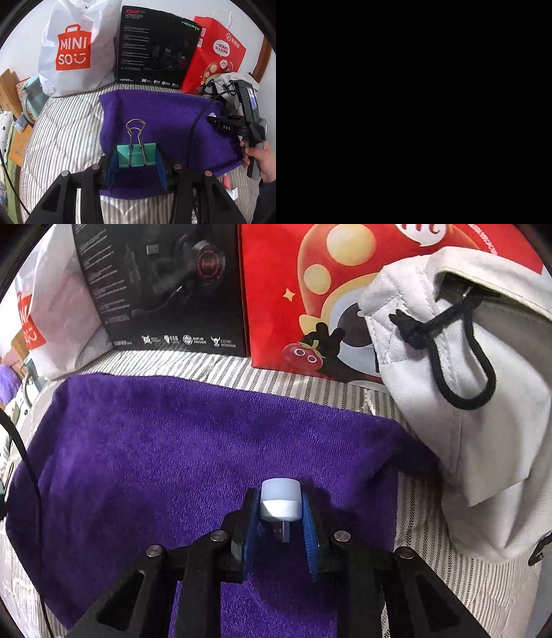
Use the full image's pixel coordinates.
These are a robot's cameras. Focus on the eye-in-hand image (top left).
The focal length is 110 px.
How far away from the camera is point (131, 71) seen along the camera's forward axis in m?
0.280

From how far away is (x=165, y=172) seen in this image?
70 millimetres

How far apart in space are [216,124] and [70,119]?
0.373m

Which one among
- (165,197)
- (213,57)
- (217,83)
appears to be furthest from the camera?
(217,83)

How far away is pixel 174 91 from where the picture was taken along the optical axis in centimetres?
32.1

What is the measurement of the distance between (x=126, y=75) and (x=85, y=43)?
15.6 centimetres

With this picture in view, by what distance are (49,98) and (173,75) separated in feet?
1.313

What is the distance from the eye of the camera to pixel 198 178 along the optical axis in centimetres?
6.2

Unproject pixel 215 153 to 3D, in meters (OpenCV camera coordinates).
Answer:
(0.191, 0.080, 0.192)

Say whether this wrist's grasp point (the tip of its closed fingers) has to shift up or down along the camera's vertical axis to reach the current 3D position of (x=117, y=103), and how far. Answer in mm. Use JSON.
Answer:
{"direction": "up", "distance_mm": 67}

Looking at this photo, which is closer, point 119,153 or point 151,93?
point 119,153

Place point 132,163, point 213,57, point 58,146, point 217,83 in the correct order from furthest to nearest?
1. point 217,83
2. point 213,57
3. point 58,146
4. point 132,163

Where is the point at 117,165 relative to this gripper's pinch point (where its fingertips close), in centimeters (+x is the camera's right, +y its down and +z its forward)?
(-2.0, 1.3, -2.7)

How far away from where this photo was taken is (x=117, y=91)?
22.8 centimetres

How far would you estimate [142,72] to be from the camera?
284 mm

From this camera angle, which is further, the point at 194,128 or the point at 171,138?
the point at 194,128

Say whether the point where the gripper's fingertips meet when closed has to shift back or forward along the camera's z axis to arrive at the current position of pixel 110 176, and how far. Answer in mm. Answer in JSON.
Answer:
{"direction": "back", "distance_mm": 55}

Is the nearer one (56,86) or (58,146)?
(58,146)

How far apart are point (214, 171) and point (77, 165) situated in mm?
277

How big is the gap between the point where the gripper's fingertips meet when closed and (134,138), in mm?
67

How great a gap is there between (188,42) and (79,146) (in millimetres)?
360

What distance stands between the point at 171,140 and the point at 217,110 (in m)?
0.202

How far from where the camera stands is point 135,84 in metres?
0.313

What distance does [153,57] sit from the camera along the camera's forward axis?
24.4 centimetres

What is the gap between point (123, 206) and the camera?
12.6 cm

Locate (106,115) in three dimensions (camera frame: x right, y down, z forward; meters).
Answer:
(-0.058, -0.009, 0.196)

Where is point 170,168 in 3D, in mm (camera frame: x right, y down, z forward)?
(27, 38, 74)
